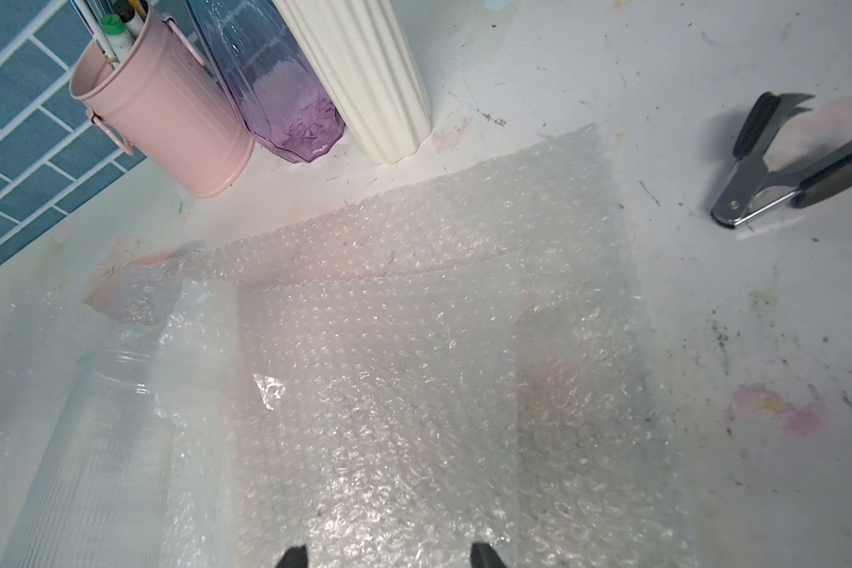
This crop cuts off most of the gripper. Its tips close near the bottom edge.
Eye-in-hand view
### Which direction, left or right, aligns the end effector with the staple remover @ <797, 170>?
right

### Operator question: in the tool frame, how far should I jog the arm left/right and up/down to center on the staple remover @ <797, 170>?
19.9 cm to the right / 7.4 cm up

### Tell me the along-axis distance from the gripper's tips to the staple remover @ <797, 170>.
13.8 cm

